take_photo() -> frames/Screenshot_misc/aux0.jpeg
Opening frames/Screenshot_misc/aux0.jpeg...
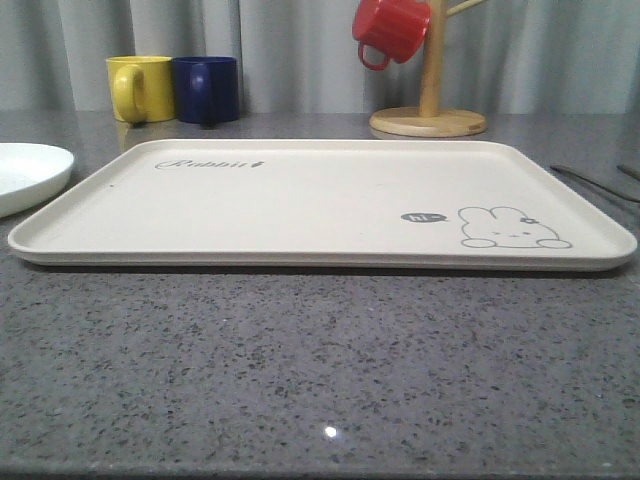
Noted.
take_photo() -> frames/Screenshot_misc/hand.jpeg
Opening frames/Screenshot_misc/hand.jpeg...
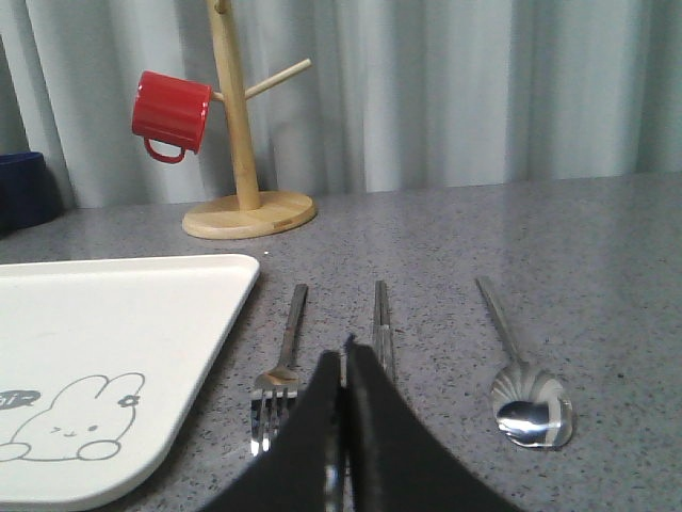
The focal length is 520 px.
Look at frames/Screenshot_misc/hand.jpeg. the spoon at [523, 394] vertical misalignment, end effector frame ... Down by 10 cm
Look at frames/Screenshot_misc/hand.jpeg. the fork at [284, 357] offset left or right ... Left by 4 cm
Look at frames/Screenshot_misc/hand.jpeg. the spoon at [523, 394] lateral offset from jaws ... Right by 9 cm
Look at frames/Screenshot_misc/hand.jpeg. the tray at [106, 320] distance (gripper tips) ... 32 cm
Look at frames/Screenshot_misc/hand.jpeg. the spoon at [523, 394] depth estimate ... 27 cm
